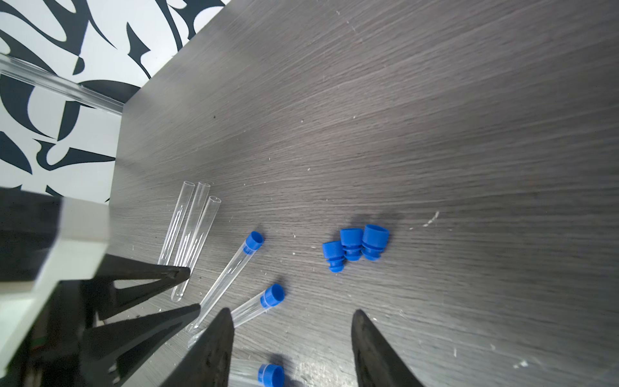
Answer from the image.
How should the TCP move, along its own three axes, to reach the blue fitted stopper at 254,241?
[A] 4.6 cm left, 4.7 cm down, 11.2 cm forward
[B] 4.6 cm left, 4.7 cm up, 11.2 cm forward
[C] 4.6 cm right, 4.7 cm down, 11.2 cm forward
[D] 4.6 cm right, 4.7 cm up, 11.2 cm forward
A
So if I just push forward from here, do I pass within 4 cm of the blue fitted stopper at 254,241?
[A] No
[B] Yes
A
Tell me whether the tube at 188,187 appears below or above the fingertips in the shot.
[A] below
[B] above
B
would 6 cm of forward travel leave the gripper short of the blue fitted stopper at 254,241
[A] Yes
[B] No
A
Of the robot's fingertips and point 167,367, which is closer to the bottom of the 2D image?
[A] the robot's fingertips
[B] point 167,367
B
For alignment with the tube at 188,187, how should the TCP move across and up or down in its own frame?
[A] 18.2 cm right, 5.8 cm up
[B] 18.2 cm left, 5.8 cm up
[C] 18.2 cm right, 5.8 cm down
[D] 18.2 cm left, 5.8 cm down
D
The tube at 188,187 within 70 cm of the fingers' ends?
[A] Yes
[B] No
A
